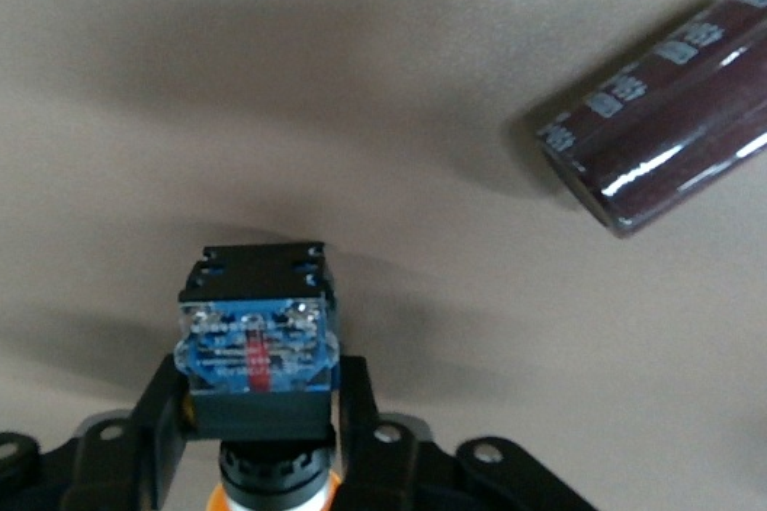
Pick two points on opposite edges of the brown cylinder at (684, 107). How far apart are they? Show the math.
Physical size ≈ 2.8 cm
Opposite edges: (646, 53), (729, 171)
Apparent size = √((729 − 646)² + (171 − 53)²) = 144 px
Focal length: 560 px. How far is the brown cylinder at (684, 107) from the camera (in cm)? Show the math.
Depth = focal length × physical size / apparent size = 560 × 2.8 / 144 = 10.9 cm
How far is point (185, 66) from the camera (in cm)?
13.3
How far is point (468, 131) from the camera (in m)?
0.135
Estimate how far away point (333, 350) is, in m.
0.131
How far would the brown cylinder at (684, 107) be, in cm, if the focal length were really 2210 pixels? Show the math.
Depth = focal length × physical size / apparent size = 2210 × 2.8 / 144 = 43.0 cm
